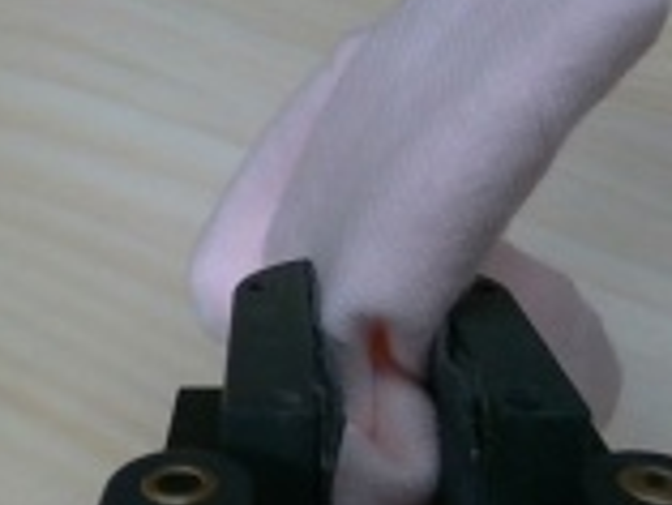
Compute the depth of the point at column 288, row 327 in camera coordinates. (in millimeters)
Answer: ~86 mm.
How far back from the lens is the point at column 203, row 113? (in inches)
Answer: ~8.6 in.
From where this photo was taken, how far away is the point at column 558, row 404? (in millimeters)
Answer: ~75 mm.
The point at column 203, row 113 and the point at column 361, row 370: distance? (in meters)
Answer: ~0.140 m.
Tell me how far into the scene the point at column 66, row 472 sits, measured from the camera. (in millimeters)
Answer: ~188 mm.
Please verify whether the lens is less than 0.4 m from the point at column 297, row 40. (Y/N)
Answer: Y.
